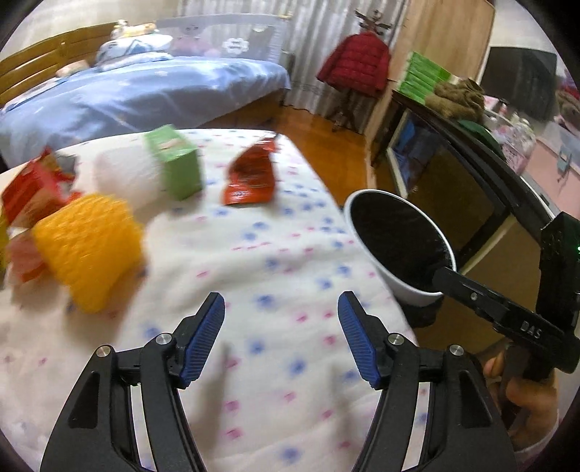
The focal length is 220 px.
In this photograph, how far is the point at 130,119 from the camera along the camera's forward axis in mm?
419

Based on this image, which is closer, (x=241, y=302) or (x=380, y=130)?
(x=241, y=302)

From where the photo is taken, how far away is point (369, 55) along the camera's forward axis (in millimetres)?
1371

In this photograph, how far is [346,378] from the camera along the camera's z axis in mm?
126

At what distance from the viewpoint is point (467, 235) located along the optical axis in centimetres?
31.2

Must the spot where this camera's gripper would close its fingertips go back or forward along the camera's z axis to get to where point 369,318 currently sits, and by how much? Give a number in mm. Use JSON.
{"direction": "back", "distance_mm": 43}

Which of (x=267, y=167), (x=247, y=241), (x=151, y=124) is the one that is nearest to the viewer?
(x=247, y=241)

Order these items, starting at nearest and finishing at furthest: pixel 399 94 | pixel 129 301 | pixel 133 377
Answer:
1. pixel 133 377
2. pixel 129 301
3. pixel 399 94

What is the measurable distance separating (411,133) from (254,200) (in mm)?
964

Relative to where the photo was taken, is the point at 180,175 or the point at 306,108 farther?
the point at 306,108

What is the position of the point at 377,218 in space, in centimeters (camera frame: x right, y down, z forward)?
(17.2, -3.5, 36.4)

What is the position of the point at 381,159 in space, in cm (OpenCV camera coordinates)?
(59.2, -45.5, 114.7)

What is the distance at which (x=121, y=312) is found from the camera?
12.1 centimetres

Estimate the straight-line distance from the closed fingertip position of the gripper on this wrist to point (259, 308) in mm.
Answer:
29

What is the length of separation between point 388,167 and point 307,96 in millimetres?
1684

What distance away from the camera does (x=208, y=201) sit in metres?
0.209

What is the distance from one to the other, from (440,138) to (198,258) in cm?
69.1

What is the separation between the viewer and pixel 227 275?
161mm

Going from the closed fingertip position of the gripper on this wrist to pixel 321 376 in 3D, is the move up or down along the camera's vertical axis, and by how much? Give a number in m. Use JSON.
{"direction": "down", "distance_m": 0.056}

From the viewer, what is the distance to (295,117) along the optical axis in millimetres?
1982

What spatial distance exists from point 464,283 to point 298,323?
0.127 meters

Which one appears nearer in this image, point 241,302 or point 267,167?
point 241,302

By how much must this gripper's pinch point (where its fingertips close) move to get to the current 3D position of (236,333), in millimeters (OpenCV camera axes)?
(-28, 27, 5)

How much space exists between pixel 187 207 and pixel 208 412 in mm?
171

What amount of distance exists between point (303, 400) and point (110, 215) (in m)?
0.168

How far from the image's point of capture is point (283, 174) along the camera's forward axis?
0.874ft

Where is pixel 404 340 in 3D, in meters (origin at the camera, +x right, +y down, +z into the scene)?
(0.048, 0.039, 0.070)
